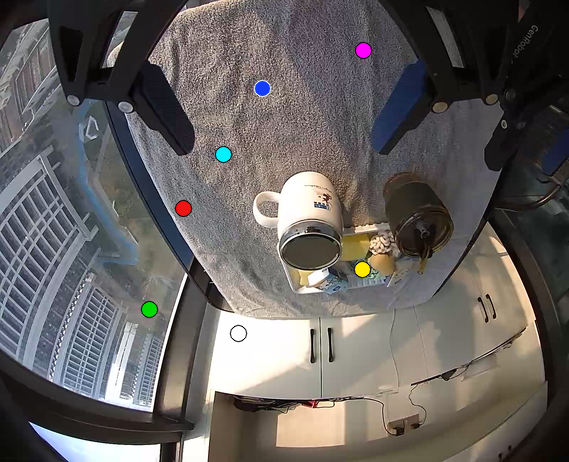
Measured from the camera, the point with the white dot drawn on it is 0.72 meters away.
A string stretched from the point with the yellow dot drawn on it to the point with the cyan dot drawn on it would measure 0.35 meters.
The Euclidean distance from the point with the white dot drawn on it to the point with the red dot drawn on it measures 0.58 meters.
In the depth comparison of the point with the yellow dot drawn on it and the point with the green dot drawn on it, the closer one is the point with the yellow dot drawn on it.
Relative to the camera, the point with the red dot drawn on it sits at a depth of 0.37 meters.
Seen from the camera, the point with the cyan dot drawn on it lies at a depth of 0.30 meters.
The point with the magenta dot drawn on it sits 0.19 meters from the camera.
